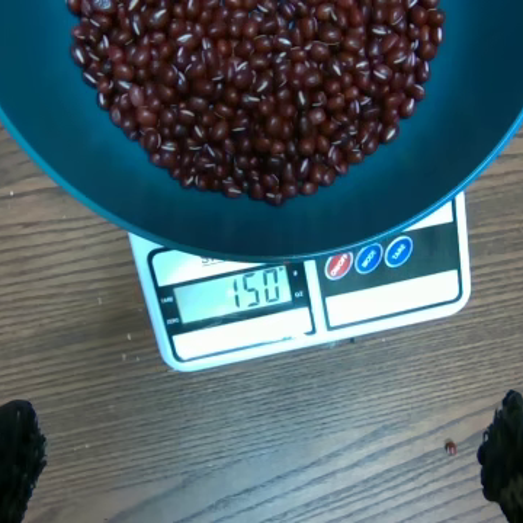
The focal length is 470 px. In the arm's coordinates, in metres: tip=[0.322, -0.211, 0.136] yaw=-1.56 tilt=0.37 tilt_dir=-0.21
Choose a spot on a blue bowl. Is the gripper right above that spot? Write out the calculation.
Blue bowl: at (499, 50)
Going straight down, the gripper lands at: (249, 307)
Gap right in the image ≈ 0.078 m
Gap up in the image ≈ 0.096 m
Image right, in the arm's axes = (cos(yaw), sin(yaw)) = (cos(-1.56), sin(-1.56)) = (0.011, -1.000)
Image up, in the arm's axes = (-sin(yaw), cos(yaw)) = (1.000, 0.011)
Move = gap right × image right + gap up × image up = 0.078 × (0.011, -1.000) + 0.096 × (1.000, 0.011) = (0.097, -0.077) m
New position = tip + move = (0.322, -0.211) + (0.097, -0.077) = (0.419, -0.288) m
Distance to move = √(0.097² + (-0.077)²) = 0.124 m
Lined up (within 0.02 m)? 0.124 ≥ 0.02, so no
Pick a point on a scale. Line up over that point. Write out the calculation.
Scale: at (237, 311)
Going straight down, the gripper lands at: (249, 307)
Gap right in the image ≈ -0.005 m
Gap up in the image ≈ -0.002 m
Image right, in the arm's axes = (cos(yaw), sin(yaw)) = (cos(-1.56), sin(-1.56)) = (0.011, -1.000)
Image up, in the arm's axes = (-sin(yaw), cos(yaw)) = (1.000, 0.011)
Move = gap right × image right + gap up × image up = -0.005 × (0.011, -1.000) + (-0.002) × (1.000, 0.011) = (-0.002, 0.005) m
New position = tip + move = (0.322, -0.211) + (-0.002, 0.005) = (0.320, -0.206) m
Distance to move = √((-0.002)² + 0.005²) = 0.005 m
Lined up already (within 0.02 m)? 0.005 < 0.02, so yes
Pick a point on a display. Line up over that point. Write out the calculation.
Display: at (257, 289)
Going straight down, the gripper lands at: (249, 307)
Gap right in the image ≈ 0.004 m
Gap up in the image ≈ 0.009 m
Image right, in the arm's axes = (cos(yaw), sin(yaw)) = (cos(-1.56), sin(-1.56)) = (0.011, -1.000)
Image up, in the arm's axes = (-sin(yaw), cos(yaw)) = (1.000, 0.011)
Move = gap right × image right + gap up × image up = 0.004 × (0.011, -1.000) + 0.009 × (1.000, 0.011) = (0.009, -0.004) m
New position = tip + move = (0.322, -0.211) + (0.009, -0.004) = (0.331, -0.215) m
Distance to move = √(0.009² + (-0.004)²) = 0.010 m
Lined up already (within 0.02 m)? 0.010 < 0.02, so yes
